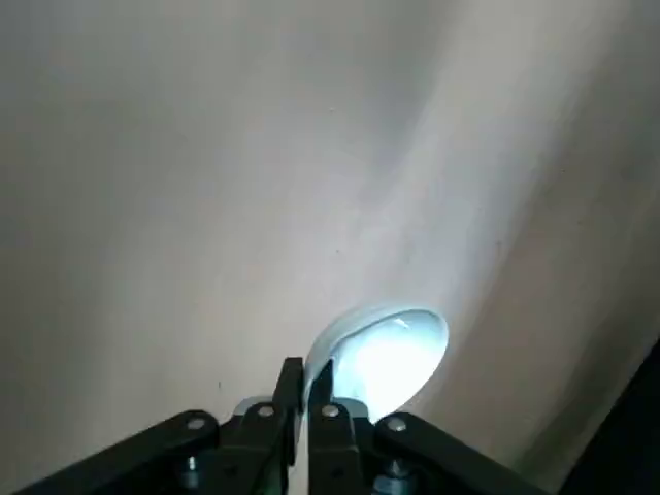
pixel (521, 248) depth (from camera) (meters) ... 0.57
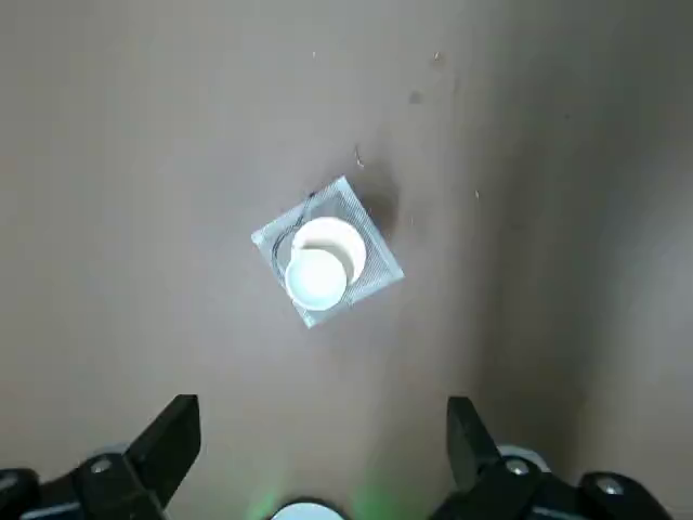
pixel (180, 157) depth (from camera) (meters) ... 0.59
